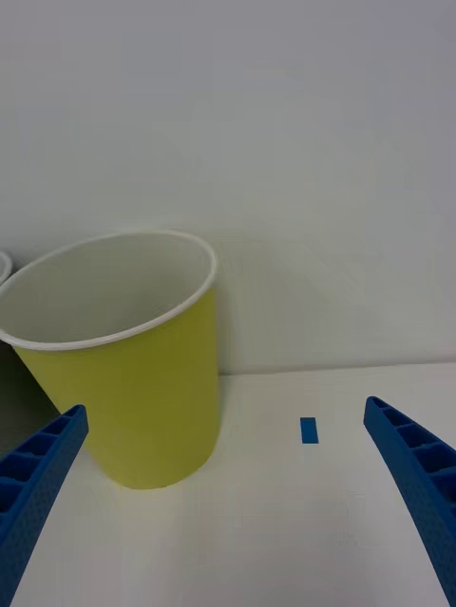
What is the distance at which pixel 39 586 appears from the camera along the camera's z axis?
13.40 inches

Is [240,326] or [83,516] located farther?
[240,326]

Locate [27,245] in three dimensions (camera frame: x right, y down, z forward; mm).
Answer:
(-238, -74, 448)

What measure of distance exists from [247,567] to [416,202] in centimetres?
40.3

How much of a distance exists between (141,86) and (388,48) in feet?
0.740

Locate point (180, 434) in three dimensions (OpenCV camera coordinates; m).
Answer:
(-0.044, 0.129, 0.373)

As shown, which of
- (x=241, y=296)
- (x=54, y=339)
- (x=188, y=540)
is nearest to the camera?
(x=188, y=540)

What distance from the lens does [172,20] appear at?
321 millimetres

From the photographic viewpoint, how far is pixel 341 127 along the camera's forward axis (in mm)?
362

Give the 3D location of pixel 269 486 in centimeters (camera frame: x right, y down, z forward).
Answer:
(4.9, 19.4, 39.9)

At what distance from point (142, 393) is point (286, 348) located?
0.264 meters

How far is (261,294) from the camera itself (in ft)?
1.560

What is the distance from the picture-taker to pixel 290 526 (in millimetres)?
362

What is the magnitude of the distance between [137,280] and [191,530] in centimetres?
27.8

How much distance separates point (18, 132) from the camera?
0.380 meters

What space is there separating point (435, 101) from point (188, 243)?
0.900ft

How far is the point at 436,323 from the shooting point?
49.4cm

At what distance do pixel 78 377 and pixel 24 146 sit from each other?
26.2 cm

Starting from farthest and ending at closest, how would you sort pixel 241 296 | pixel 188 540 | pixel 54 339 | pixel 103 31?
pixel 241 296
pixel 54 339
pixel 188 540
pixel 103 31

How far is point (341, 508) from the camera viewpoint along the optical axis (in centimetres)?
37.1

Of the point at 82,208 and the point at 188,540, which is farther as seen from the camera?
the point at 82,208

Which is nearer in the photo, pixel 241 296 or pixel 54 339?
pixel 54 339

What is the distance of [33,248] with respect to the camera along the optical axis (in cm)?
45.1
